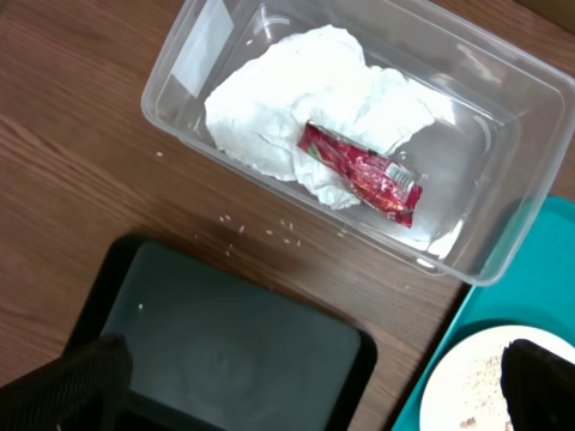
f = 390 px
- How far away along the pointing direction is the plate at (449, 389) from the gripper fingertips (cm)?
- Roughly 20.5 cm
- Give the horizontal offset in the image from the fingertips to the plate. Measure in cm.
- 13.2 cm to the right
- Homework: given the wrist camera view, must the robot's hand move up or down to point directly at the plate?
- Down
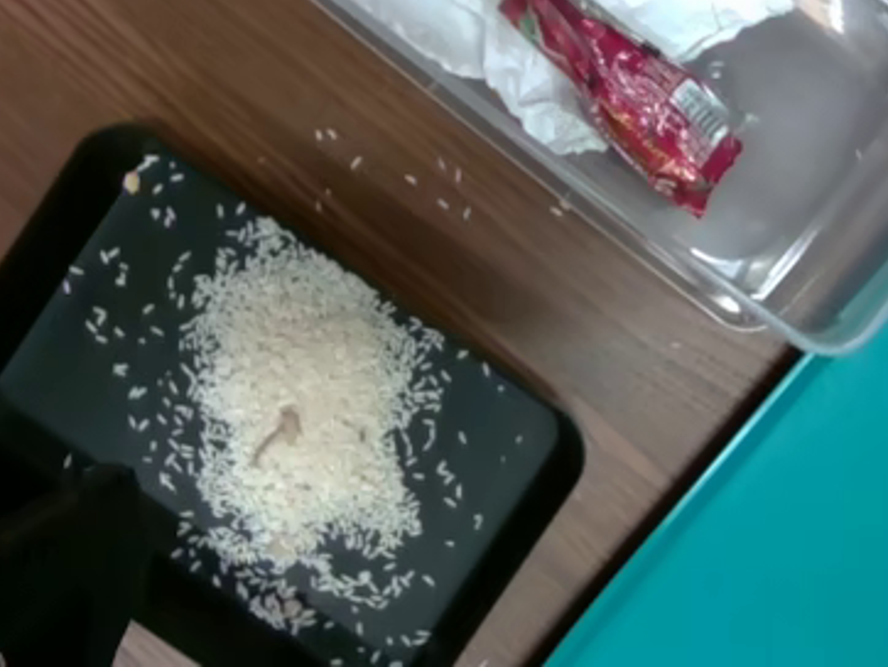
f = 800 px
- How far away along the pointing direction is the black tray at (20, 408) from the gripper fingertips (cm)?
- Roughly 24.2 cm
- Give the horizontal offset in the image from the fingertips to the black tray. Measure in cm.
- 25.6 cm to the left
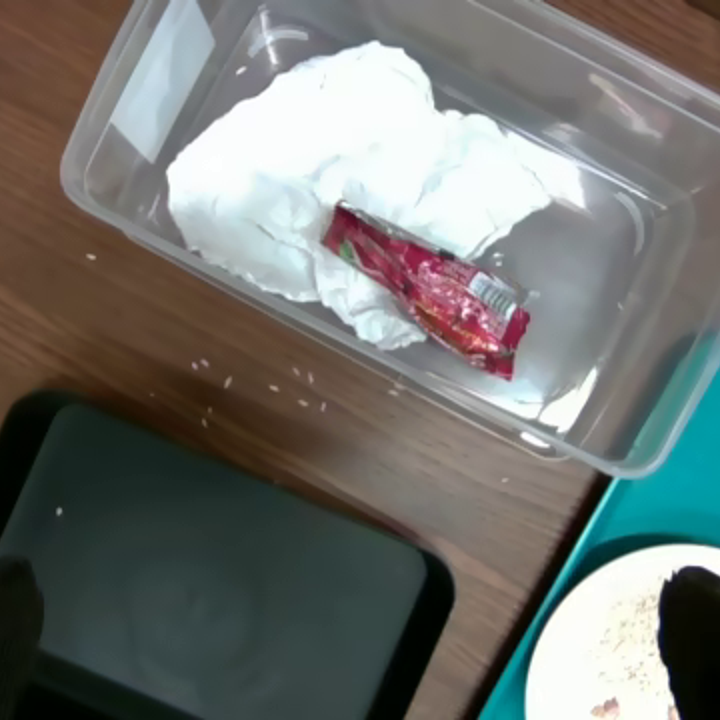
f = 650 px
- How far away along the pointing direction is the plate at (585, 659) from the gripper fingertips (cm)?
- Roughly 20.3 cm
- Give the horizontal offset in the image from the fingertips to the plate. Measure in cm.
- 13.9 cm to the right
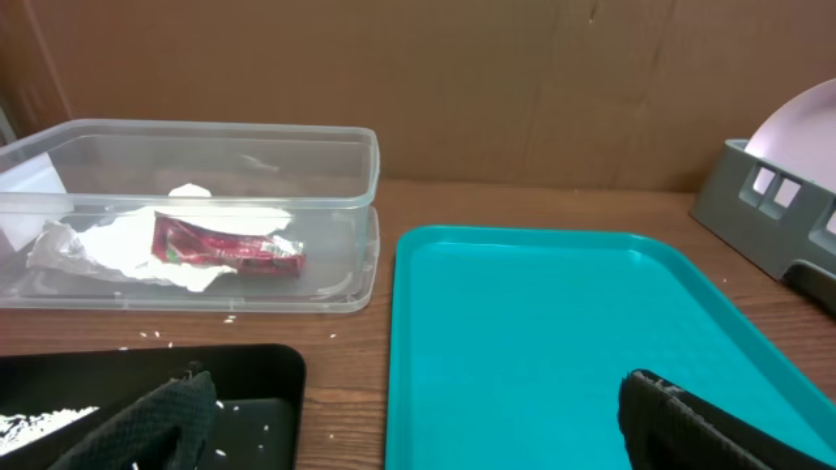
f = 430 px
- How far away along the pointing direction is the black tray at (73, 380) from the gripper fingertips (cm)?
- Roughly 12.1 cm
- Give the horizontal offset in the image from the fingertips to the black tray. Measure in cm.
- 21.2 cm to the left
